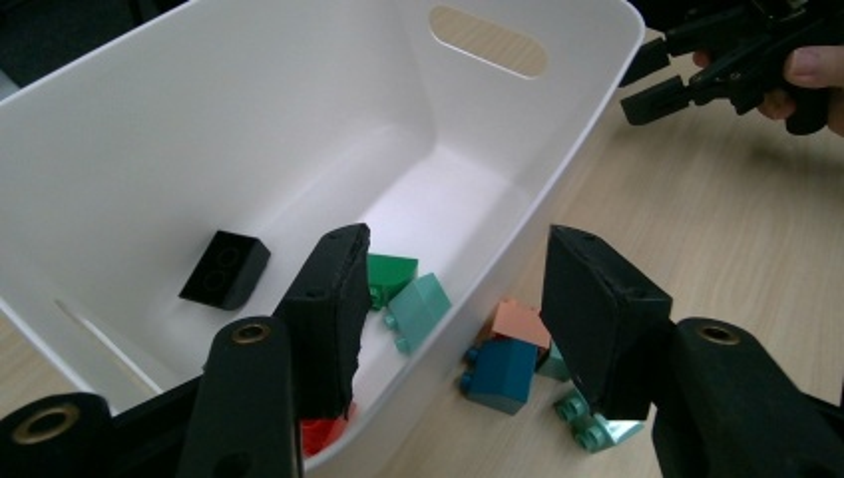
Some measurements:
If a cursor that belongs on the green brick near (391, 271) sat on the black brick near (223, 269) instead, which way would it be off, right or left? left
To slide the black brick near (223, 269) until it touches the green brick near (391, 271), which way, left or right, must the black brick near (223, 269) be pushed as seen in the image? right
